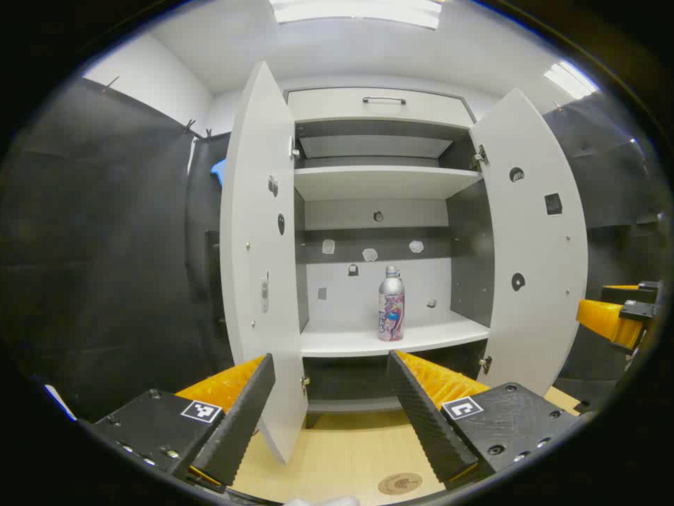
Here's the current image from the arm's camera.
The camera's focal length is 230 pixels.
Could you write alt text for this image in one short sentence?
An open gripper in front of a white cabinet with a single bottle inside.
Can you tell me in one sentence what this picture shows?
A gripper with black and orange fingers faces an open white cabinet with a silver and pink bottle standing on one of its shelves.
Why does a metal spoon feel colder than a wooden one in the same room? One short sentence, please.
Metal conducts heat away from your hand faster than wood does.
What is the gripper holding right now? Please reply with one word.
Nothing
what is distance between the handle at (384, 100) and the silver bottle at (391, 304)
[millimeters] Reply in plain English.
distance from the handle at (384, 100) to the silver bottle at (391, 304) is roughly 556 millimeters
